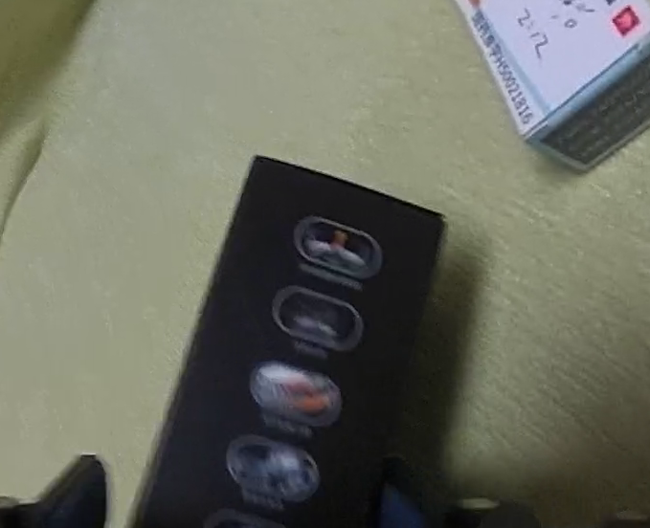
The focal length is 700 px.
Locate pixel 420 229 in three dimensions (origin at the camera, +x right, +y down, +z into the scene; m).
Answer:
(0.017, -0.006, 0.129)

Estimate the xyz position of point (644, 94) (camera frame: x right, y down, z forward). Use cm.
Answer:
(6.6, -3.5, 13.4)

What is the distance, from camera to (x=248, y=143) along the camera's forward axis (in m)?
0.27

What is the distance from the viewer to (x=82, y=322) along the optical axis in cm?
35.0

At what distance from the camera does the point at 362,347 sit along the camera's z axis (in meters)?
0.12

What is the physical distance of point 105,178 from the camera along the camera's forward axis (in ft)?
1.25

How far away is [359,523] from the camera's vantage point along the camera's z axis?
111 mm

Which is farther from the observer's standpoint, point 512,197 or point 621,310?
point 512,197

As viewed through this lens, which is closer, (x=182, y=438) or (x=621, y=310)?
(x=182, y=438)

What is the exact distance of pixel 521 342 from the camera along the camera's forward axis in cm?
15.9

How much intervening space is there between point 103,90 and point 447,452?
356mm

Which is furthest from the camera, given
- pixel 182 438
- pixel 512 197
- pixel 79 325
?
pixel 79 325

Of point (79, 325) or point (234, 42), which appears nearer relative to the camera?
point (234, 42)

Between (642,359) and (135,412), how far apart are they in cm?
21.3

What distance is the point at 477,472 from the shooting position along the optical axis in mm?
157

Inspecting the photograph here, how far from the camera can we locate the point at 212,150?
0.966 feet

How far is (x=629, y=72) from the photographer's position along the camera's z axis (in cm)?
12.7

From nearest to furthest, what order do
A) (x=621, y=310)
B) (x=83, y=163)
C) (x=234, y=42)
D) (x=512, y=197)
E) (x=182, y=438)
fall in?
(x=182, y=438) → (x=621, y=310) → (x=512, y=197) → (x=234, y=42) → (x=83, y=163)

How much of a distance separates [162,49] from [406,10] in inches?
7.72

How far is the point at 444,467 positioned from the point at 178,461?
0.253 feet

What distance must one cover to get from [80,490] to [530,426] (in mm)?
96

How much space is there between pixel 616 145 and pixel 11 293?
16.46 inches

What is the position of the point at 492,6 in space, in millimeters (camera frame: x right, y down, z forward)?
(40, -59, 154)
